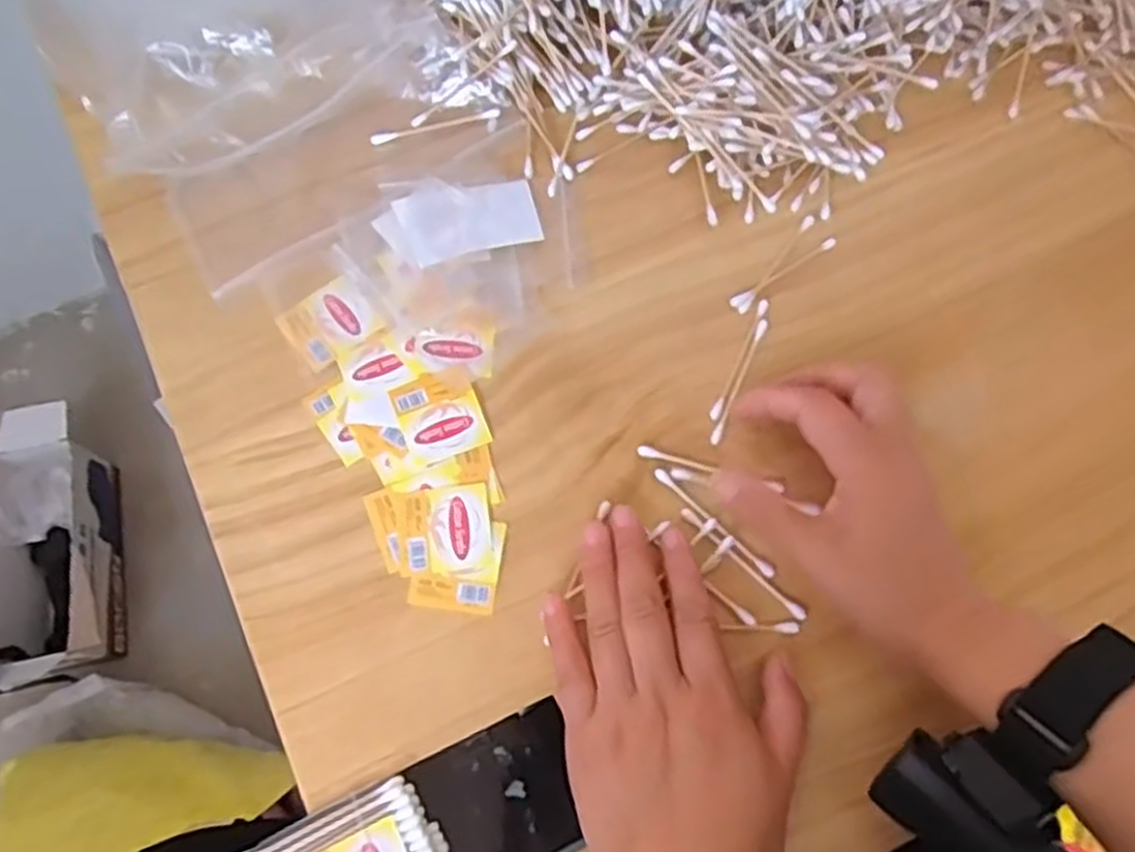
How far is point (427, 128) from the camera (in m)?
0.450
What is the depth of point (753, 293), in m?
0.428
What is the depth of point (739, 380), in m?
0.406
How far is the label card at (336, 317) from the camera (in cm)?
41.6
